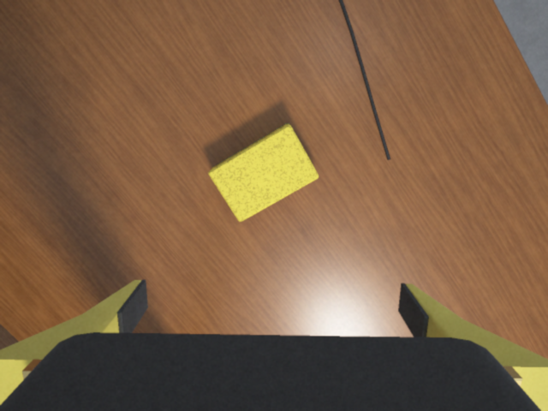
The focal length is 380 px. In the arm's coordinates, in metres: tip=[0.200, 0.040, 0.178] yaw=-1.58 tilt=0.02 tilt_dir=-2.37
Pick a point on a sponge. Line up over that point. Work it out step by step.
Sponge: pixel (264, 172)
Spot straight below the gripper: (270, 176)
Error right in the image ≈ -0.008 m
Error up in the image ≈ 0.005 m
Image right, in the arm's axes = (cos(yaw), sin(yaw)) = (cos(-1.58), sin(-1.58)) = (-0.009, -1.000)
Image up, in the arm's axes = (-sin(yaw), cos(yaw)) = (1.000, -0.009)
Move = error right * image right + error up * image up = -0.008 * (-0.009, -1.000) + 0.005 * (1.000, -0.009) = (0.005, 0.008) m
Goal = tip + move = (0.200, 0.040) + (0.005, 0.008) = (0.205, 0.048) m
Distance to move = sqrt(0.005^2 + 0.008^2) = 0.009 m
Lined up to begin with (within 0.02 m)? 0.009 < 0.02, so yes
